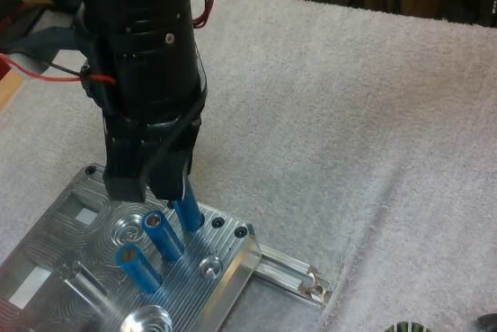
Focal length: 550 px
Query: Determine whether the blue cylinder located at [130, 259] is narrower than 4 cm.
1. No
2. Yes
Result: 2
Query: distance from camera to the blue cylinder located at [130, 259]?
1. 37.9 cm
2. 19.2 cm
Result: 1
